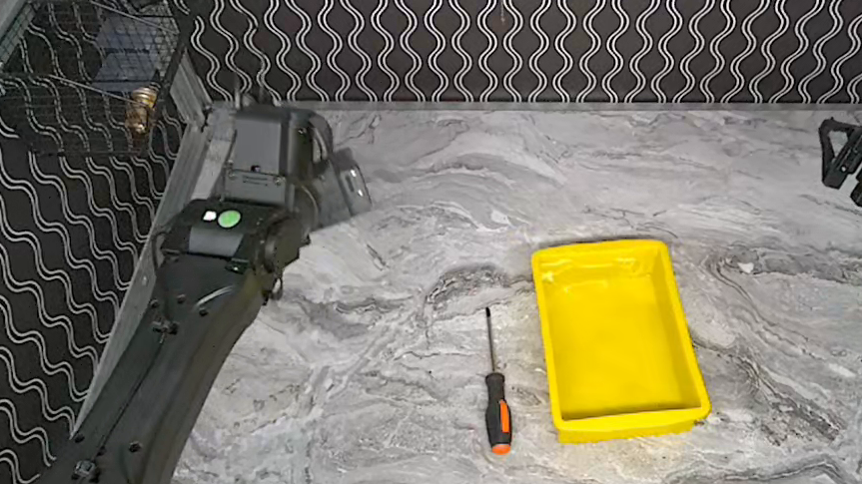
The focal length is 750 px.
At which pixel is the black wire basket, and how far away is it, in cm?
(88, 55), 95.8 cm
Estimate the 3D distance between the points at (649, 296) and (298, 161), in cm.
56.3
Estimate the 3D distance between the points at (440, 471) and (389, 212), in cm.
38.7
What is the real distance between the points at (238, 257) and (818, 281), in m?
0.80
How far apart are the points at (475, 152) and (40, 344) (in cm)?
63.2
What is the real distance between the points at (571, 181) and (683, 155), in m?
0.18
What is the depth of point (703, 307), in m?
1.00
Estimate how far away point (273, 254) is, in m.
0.55
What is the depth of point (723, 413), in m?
0.91
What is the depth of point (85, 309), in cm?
96.2
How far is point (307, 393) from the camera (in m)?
0.92
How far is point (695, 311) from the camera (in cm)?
99.4
